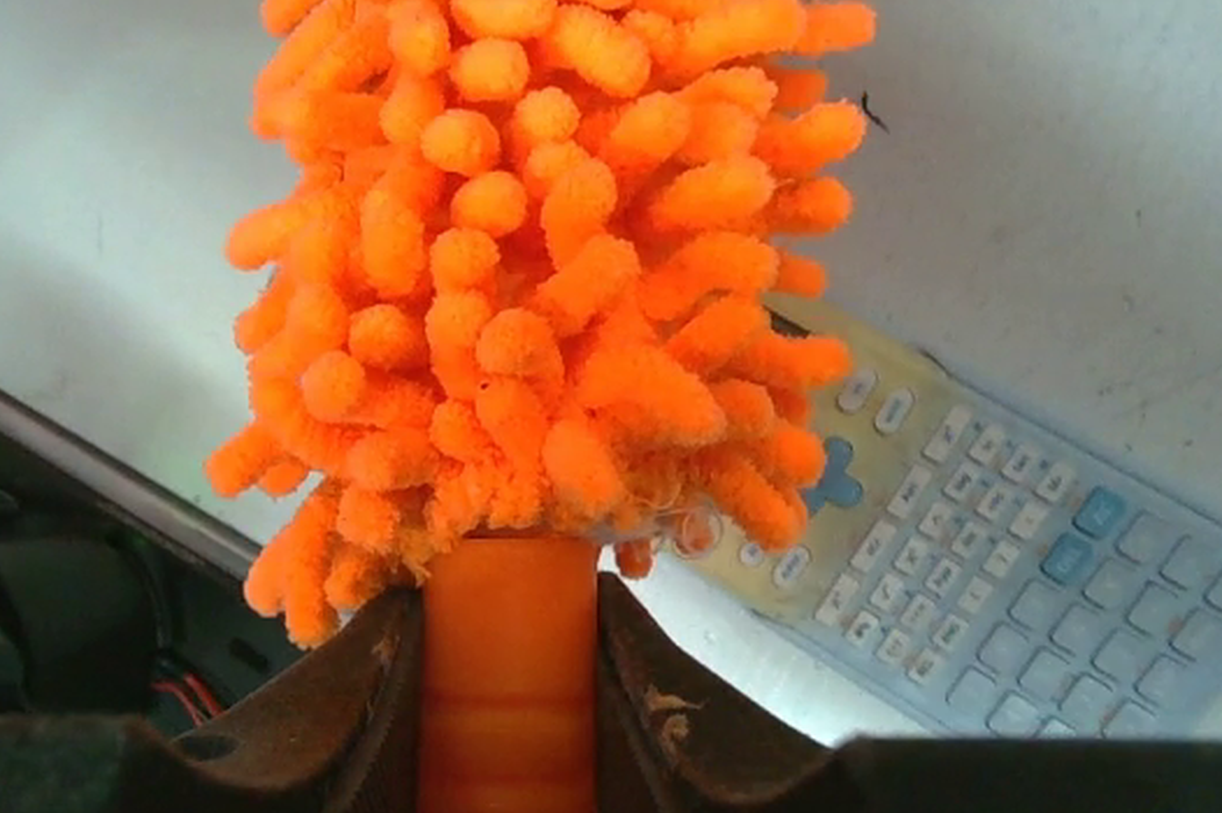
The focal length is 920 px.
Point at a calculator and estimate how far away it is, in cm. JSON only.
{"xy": [1009, 586], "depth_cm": 22.1}
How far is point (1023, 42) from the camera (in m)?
0.23
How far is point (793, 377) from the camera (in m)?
0.12
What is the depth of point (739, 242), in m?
0.11
